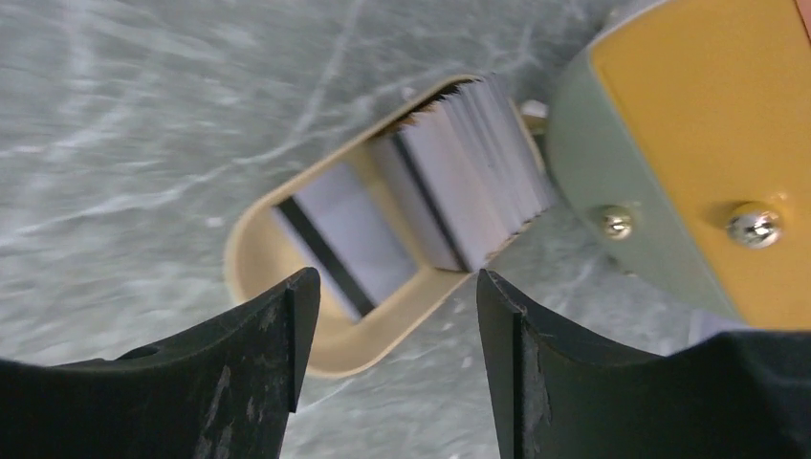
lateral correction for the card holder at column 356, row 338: left
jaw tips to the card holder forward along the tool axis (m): 0.027
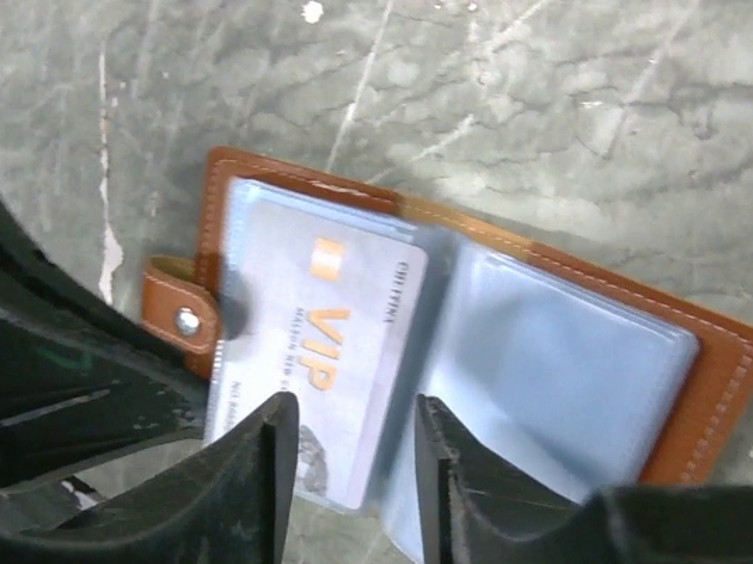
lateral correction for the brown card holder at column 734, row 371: right
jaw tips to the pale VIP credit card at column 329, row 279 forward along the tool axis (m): 0.041
